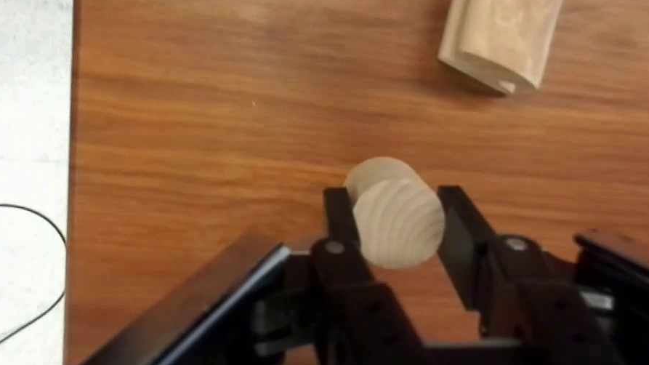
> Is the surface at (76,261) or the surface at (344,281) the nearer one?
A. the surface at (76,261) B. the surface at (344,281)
B.
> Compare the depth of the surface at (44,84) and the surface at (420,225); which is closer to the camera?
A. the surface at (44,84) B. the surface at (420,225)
B.
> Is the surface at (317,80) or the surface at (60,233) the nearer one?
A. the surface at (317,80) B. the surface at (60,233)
A.
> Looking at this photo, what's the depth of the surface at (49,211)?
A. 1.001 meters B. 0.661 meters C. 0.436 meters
A.
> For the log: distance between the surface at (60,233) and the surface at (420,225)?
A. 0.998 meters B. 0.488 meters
A.
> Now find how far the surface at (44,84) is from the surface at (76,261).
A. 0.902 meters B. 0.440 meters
A.
